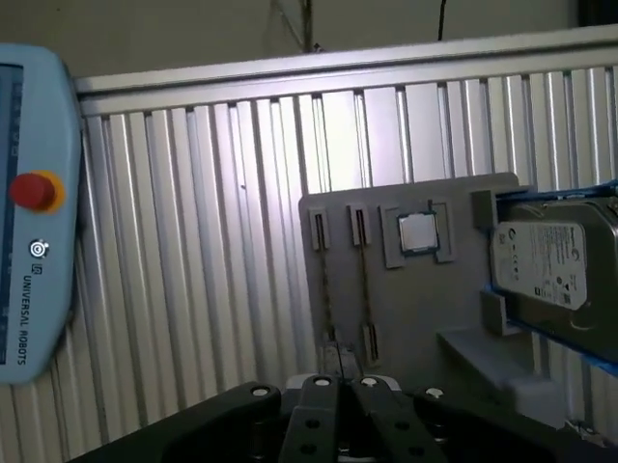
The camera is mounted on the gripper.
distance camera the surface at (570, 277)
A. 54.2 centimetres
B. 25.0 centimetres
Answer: B.
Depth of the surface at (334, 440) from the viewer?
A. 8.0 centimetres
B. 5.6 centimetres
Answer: A.
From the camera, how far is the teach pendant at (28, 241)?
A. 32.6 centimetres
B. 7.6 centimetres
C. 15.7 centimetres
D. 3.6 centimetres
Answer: A.
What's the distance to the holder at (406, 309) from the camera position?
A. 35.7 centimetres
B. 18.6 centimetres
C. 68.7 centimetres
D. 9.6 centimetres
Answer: A.
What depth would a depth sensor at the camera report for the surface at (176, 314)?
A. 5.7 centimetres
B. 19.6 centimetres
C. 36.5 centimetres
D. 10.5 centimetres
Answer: C.
